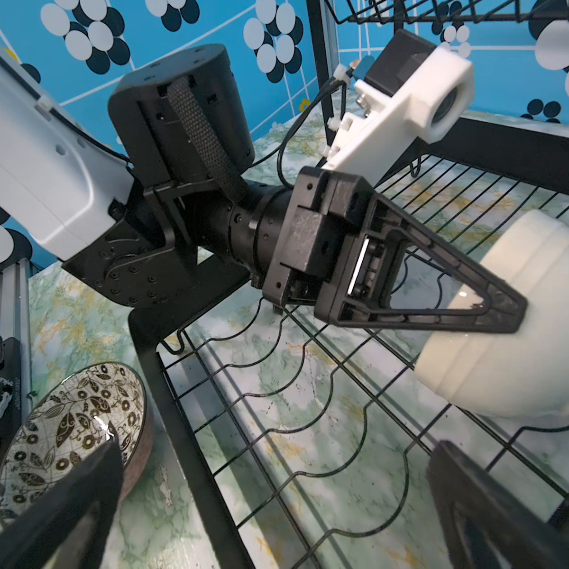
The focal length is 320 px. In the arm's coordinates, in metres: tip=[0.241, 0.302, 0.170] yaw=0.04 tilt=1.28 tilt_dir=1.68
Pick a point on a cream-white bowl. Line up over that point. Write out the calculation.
Cream-white bowl: pixel (553, 354)
Going straight down, the gripper lands at: (324, 552)
Gap right in the picture ≈ 0.118 m
Gap up in the picture ≈ 0.046 m
Picture right, in the arm's axes = (cos(yaw), sin(yaw)) = (cos(0.04), sin(0.04)) = (0.999, 0.040)
Picture up, in the arm's axes = (-sin(yaw), cos(yaw)) = (-0.040, 0.999)
Move = gap right * picture right + gap up * picture up = 0.118 * (0.999, 0.040) + 0.046 * (-0.040, 0.999) = (0.116, 0.051) m
Target = tip + move = (0.241, 0.302) + (0.116, 0.051) = (0.357, 0.353) m
Distance to move = sqrt(0.116^2 + 0.051^2) = 0.127 m
Lined up already (within 0.02 m)? 0.127 >= 0.02, so no
